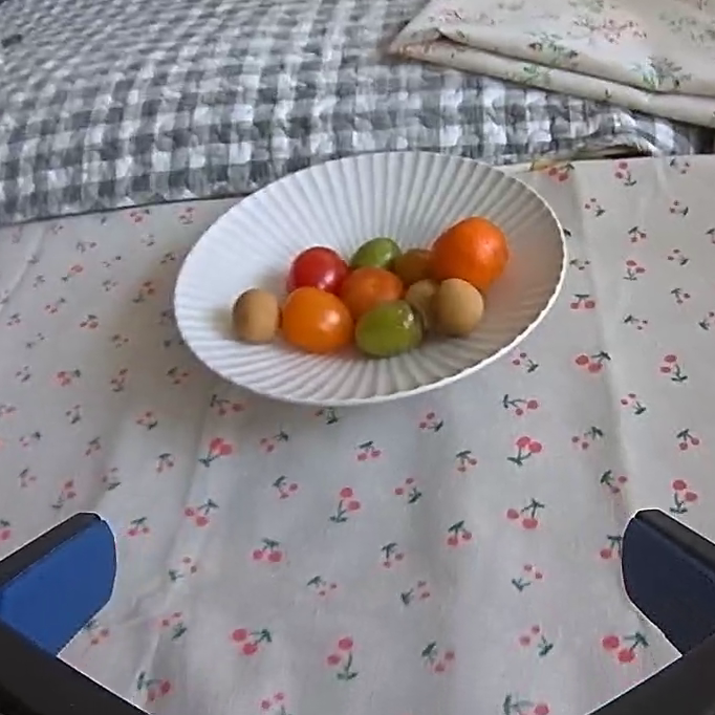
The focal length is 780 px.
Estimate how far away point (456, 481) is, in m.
0.357
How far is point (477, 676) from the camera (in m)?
0.283
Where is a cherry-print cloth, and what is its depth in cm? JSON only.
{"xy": [684, 425], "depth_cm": 35.7}
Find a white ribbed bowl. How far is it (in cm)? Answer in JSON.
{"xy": [221, 362], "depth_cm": 38.7}
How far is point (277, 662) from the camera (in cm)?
30.3
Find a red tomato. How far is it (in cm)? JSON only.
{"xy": [318, 268], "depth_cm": 43.3}
